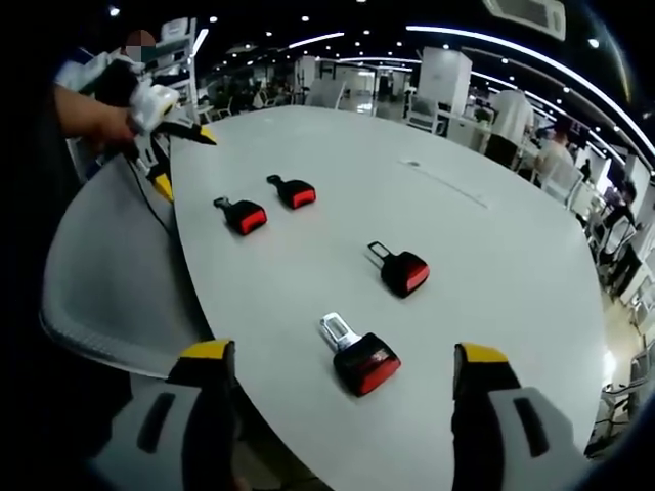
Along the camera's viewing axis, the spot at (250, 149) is 64.4 cm out.
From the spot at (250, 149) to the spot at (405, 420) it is 79.1 cm.
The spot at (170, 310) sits 22.1 cm from the camera.
